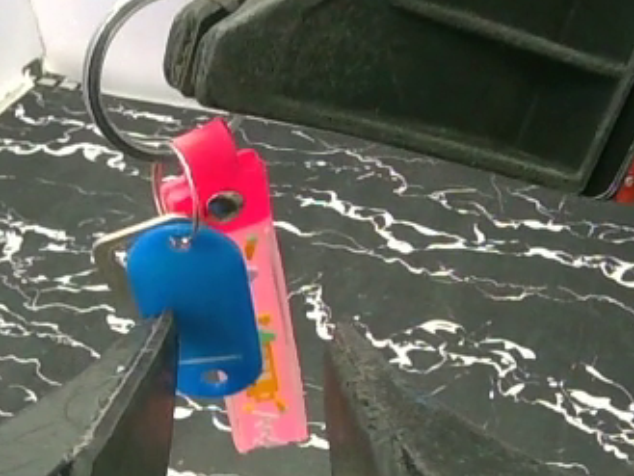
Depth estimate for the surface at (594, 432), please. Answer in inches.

about 18.7 inches

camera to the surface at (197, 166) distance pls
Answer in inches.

about 4.8 inches

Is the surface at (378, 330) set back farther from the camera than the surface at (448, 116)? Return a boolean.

true

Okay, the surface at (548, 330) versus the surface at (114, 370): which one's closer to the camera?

the surface at (114, 370)

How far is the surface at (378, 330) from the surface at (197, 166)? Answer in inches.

about 17.0 inches

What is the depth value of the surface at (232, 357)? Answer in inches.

about 5.5 inches

